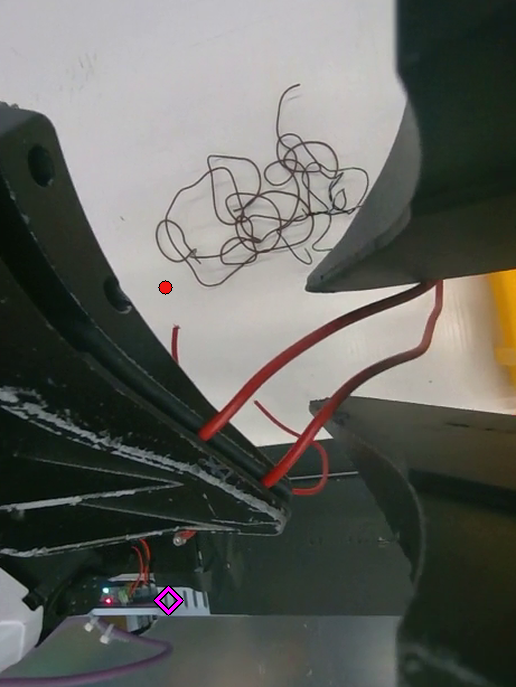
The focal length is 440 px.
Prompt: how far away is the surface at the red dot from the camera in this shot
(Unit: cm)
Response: 47.8

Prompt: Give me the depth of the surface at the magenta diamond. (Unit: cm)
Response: 46.3

